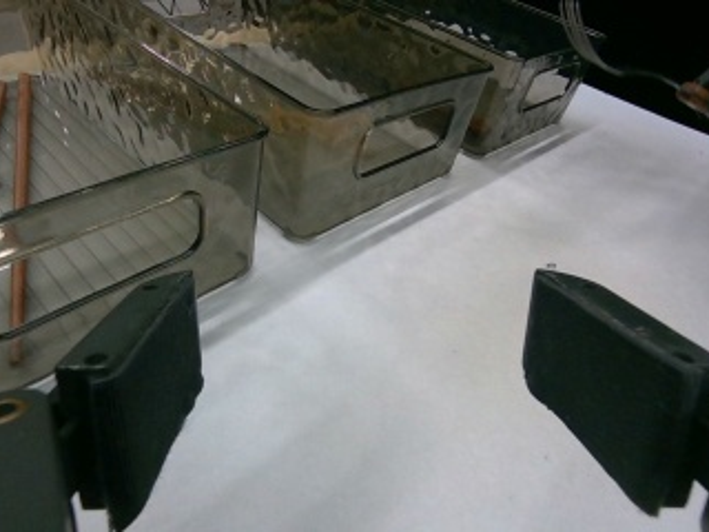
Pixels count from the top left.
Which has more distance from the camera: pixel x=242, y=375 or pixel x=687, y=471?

Pixel x=242, y=375

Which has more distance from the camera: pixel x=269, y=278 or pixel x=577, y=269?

Pixel x=577, y=269

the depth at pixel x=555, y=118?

44.5cm

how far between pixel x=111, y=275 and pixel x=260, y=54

31.0cm

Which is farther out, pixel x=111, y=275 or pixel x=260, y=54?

Pixel x=260, y=54

